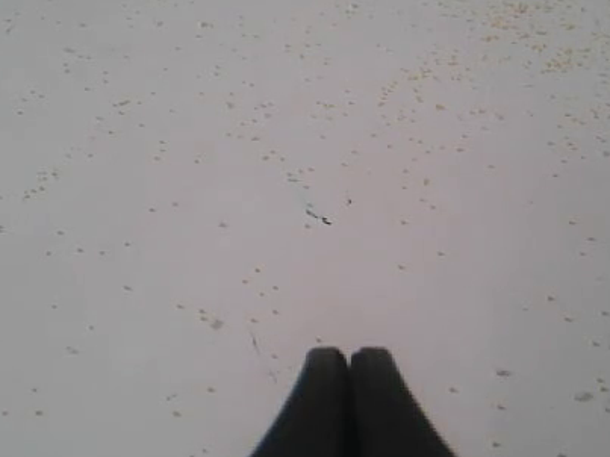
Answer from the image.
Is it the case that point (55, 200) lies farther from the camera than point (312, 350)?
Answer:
Yes.
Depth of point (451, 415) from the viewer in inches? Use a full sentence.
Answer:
Point (451, 415) sits 10.3 inches from the camera.
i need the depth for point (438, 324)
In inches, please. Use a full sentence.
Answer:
The distance from the camera to point (438, 324) is 11.3 inches.
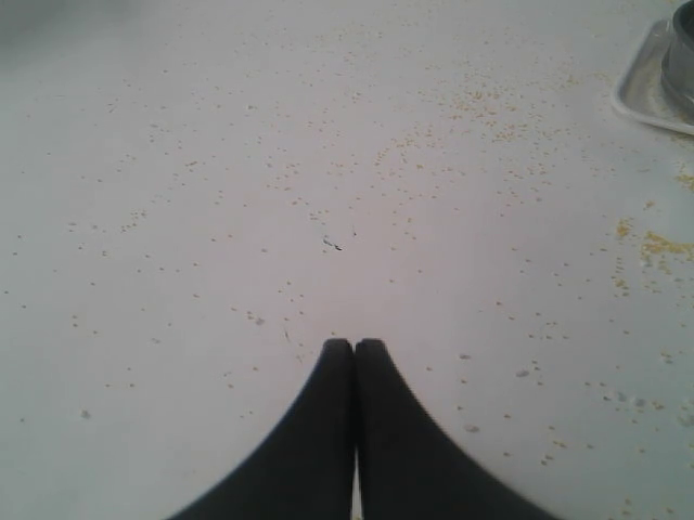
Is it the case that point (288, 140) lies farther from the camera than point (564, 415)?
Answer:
Yes.
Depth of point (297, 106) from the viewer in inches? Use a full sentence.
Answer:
Point (297, 106) sits 17.6 inches from the camera.
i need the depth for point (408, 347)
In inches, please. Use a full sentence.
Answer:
The distance from the camera to point (408, 347) is 10.9 inches.
